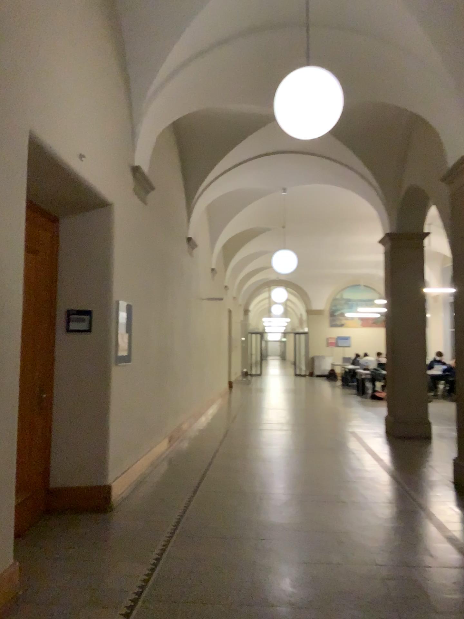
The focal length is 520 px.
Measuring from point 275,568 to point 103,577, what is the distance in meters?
1.05

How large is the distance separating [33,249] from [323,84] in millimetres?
2561

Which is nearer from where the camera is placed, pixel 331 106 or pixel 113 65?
pixel 331 106

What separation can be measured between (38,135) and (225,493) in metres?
3.37

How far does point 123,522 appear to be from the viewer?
13.3 ft

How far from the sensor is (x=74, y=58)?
3881 millimetres

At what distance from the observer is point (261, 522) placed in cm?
403

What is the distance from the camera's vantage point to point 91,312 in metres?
4.60

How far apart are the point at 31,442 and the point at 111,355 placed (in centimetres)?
98

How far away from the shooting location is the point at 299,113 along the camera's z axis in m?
3.65

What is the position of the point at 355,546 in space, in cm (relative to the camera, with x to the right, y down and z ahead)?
(86, 168, 358)

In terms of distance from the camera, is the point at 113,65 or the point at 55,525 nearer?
the point at 55,525

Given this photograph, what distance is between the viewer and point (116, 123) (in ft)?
16.2

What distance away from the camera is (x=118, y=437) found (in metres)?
4.80

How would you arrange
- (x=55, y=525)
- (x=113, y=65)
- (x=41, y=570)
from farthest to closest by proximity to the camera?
(x=113, y=65)
(x=55, y=525)
(x=41, y=570)

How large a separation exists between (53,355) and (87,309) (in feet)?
1.60

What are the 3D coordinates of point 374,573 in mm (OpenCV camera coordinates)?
(883, 1661, 3189)

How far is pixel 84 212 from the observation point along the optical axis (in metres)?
4.64

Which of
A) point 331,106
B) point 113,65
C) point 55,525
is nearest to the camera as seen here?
point 331,106

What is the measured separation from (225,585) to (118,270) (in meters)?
2.87

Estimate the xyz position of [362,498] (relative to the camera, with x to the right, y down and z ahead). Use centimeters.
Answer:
(116, 173, 459)

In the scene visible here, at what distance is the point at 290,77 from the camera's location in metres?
3.59

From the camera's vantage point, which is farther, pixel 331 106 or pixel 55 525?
pixel 55 525
